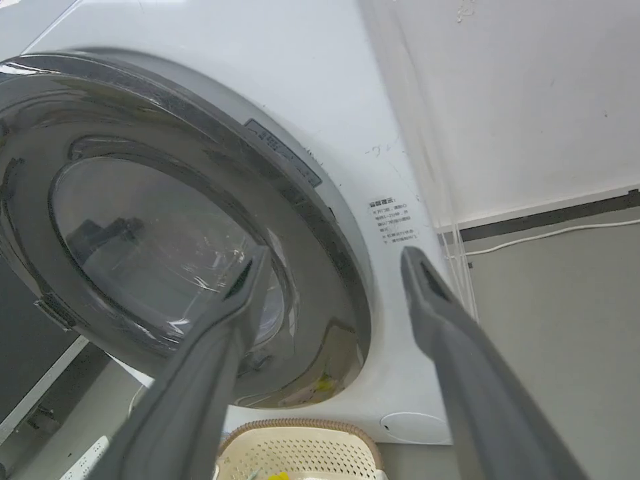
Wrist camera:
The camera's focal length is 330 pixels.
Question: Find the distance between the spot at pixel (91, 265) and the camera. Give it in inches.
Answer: 18.0in

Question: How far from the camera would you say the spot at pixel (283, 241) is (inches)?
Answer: 10.5in

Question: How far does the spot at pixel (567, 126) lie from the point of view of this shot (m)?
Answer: 0.671m

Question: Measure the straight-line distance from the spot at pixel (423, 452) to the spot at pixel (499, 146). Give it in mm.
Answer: 647mm

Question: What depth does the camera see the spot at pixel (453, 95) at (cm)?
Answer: 68.8cm

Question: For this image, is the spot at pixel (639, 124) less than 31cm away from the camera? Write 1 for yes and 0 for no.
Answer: 0

